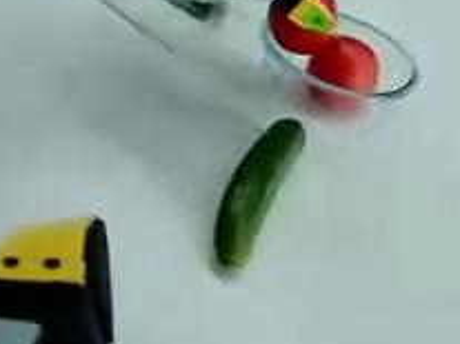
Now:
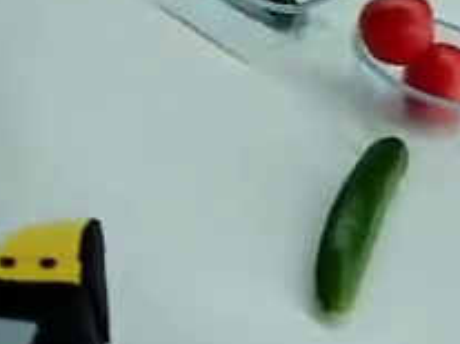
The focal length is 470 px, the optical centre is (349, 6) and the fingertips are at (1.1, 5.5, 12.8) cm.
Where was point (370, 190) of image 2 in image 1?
[267, 164]
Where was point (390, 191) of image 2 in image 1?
[285, 167]
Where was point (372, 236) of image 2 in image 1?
[266, 204]
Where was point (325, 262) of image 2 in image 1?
[223, 225]
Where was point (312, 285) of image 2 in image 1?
[211, 244]
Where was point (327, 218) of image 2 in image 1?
[227, 187]
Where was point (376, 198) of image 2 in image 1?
[272, 172]
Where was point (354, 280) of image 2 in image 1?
[248, 241]
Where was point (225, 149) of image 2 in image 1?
[141, 125]
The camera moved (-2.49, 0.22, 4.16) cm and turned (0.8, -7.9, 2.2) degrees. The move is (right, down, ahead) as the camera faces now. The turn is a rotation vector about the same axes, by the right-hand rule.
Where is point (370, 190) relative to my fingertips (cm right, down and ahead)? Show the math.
Match in image 1: (267, 164)
Lens distortion: too large to triangulate
Depth by eye ~ 29.0 cm
Right of the camera ~ 1.3 cm
Down from the camera ~ 12.0 cm
Offset = (right, down, depth) - fingertips = (1.3, 12.0, 29.0) - (1.1, 5.5, 12.8) = (0.2, 6.5, 16.2) cm
Between the fingers? no
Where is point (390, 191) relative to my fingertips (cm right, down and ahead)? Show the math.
Match in image 1: (285, 167)
Lens distortion: too large to triangulate
Depth by eye ~ 30.5 cm
Right of the camera ~ 2.8 cm
Down from the camera ~ 12.8 cm
Offset = (right, down, depth) - fingertips = (2.8, 12.8, 30.5) - (1.1, 5.5, 12.8) = (1.7, 7.3, 17.7) cm
Between the fingers? no
